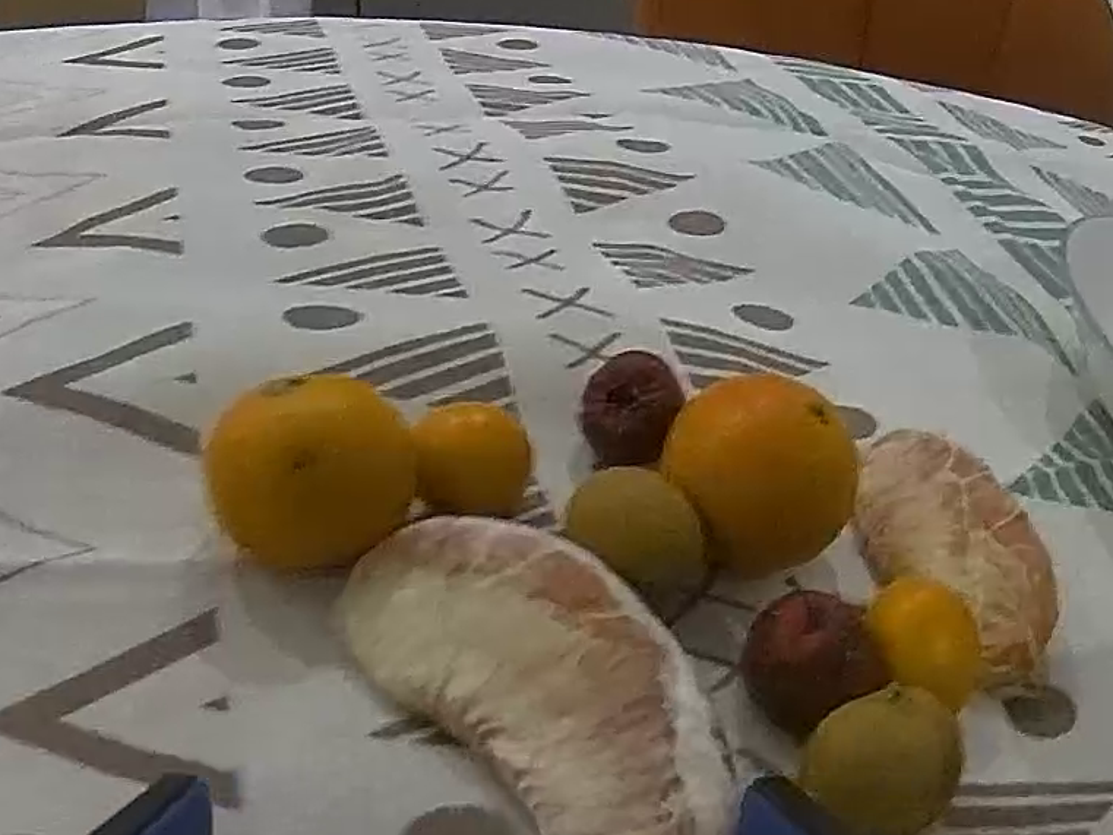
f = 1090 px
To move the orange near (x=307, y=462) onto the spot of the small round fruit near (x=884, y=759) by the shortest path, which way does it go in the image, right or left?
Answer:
right
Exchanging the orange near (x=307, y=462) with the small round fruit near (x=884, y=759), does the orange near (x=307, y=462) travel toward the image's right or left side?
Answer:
right
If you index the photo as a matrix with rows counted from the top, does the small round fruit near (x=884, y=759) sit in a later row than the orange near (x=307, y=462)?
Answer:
yes
